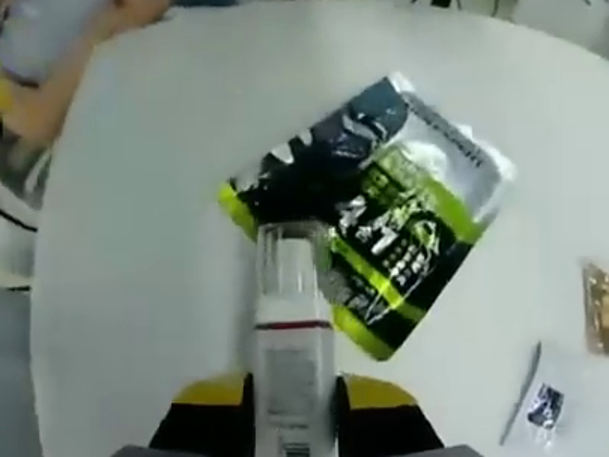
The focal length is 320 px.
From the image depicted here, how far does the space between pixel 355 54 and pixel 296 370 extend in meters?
0.231

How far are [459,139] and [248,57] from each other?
166mm

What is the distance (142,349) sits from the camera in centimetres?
12.7

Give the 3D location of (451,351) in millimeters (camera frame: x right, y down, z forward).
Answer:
(71, 58, 133)

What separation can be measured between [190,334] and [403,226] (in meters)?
0.117

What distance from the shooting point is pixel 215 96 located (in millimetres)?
198

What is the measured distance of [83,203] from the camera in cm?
15.9

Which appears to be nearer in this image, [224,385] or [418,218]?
[224,385]

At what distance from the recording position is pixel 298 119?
0.190 meters

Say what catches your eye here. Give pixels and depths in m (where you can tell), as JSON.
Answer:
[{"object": "small gold sachet", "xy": [602, 310]}, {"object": "pouch", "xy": [382, 223], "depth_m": 0.158}, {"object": "small clear packet", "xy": [545, 403]}]

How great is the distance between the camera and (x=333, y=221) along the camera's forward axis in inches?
6.20

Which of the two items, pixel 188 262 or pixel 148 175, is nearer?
pixel 188 262

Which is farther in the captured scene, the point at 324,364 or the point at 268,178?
the point at 268,178

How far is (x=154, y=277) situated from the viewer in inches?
5.63

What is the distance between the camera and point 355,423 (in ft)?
0.240

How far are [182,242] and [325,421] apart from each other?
107mm

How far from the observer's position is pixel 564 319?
140 millimetres

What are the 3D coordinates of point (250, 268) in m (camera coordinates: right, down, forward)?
(-0.025, 0.019, 0.148)
